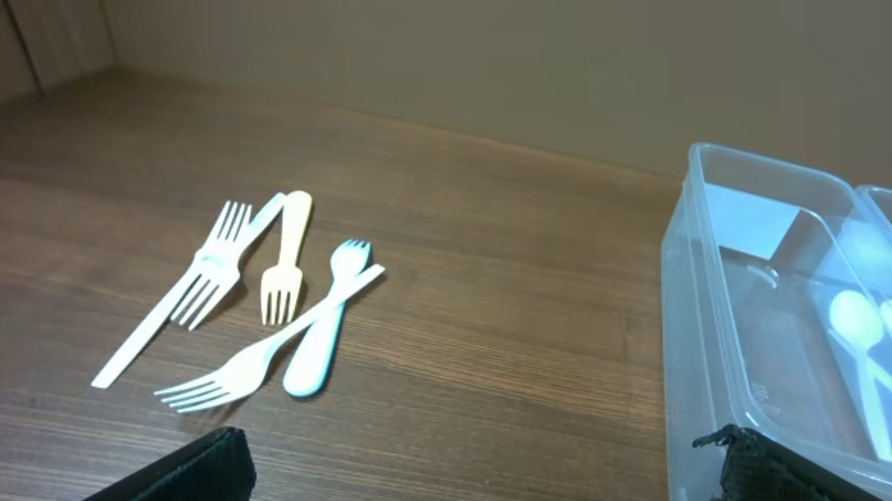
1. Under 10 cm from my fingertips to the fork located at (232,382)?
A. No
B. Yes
A
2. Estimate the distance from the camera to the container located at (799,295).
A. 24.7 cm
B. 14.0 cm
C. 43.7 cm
C
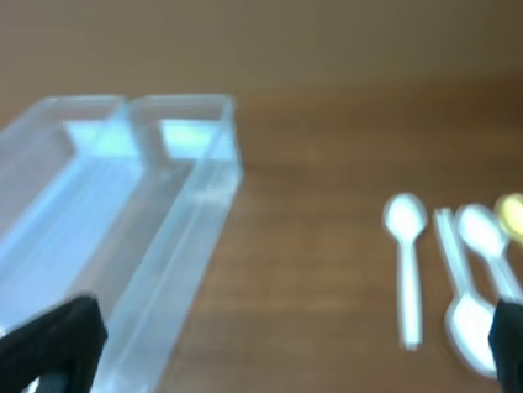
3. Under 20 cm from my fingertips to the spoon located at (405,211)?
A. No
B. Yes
A
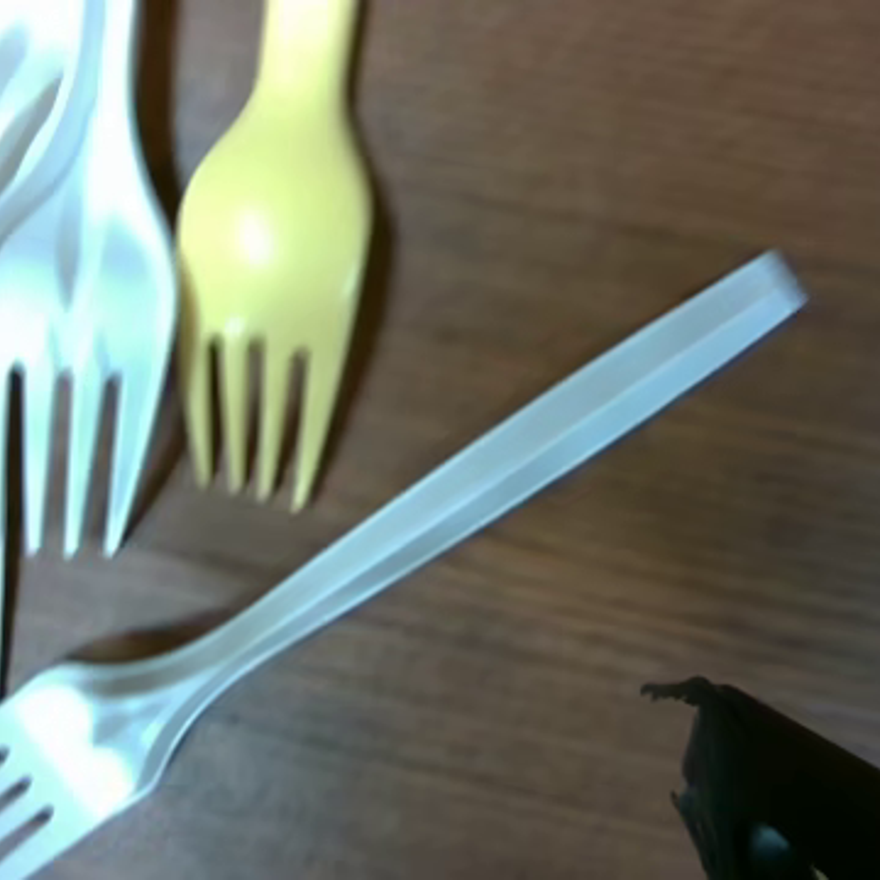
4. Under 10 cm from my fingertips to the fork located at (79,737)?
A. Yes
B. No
A
